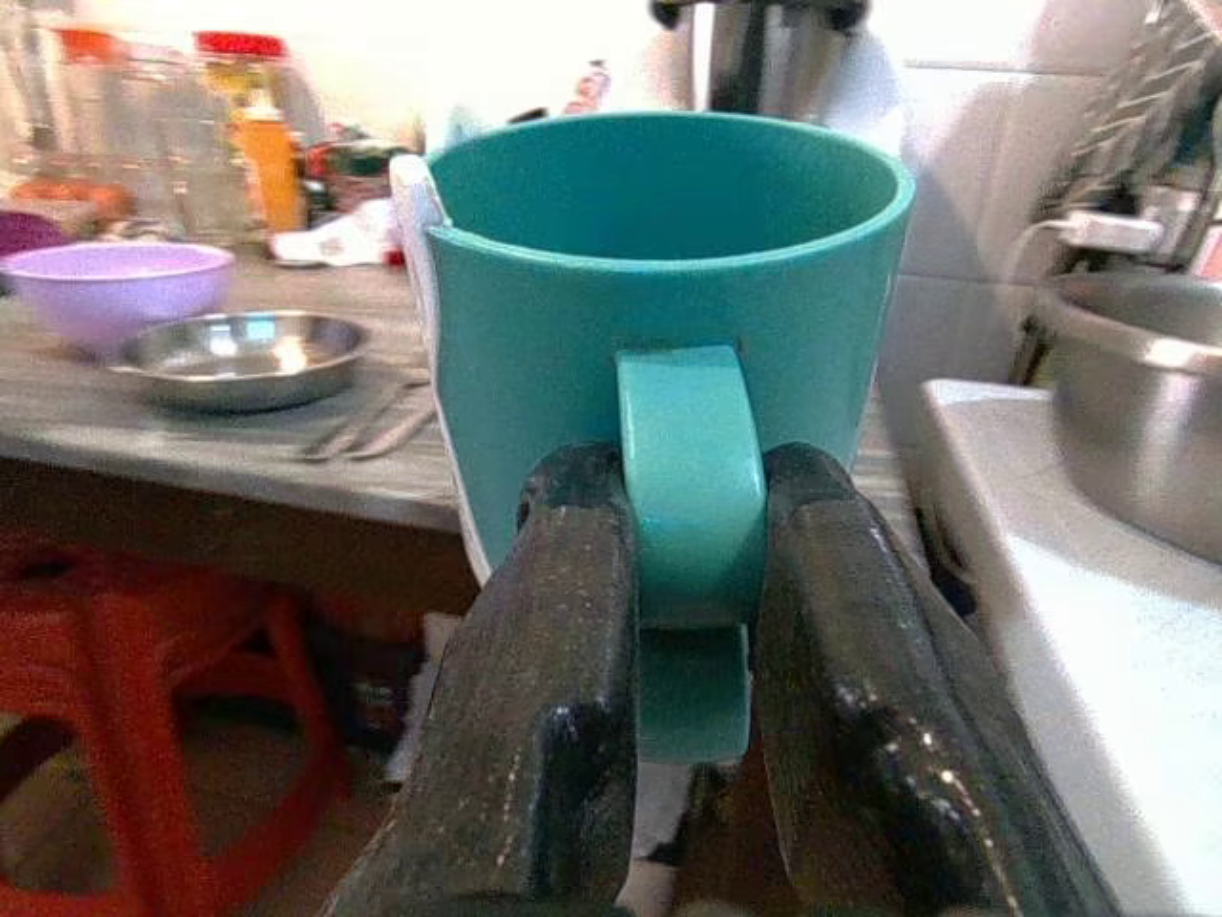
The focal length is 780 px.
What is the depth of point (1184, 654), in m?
0.30
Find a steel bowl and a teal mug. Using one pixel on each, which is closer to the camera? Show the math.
Steel bowl: at (316, 367), depth ≈ 47.1 cm
Teal mug: at (659, 281), depth ≈ 8.5 cm
Depths: 8.5 < 47.1
Closer to the camera: teal mug
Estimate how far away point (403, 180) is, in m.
0.10
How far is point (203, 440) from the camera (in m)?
0.43
